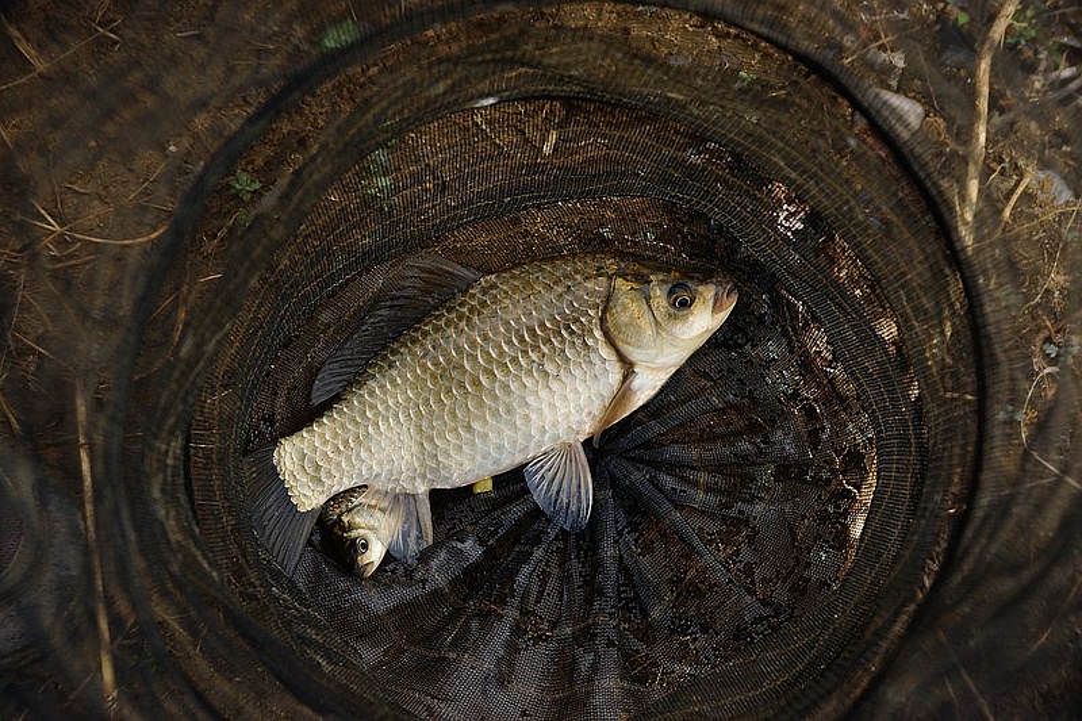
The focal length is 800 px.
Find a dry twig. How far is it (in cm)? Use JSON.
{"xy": [92, 544], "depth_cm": 41.0}
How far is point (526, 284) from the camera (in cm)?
44.6
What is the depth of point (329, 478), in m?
0.45
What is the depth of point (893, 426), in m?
0.47
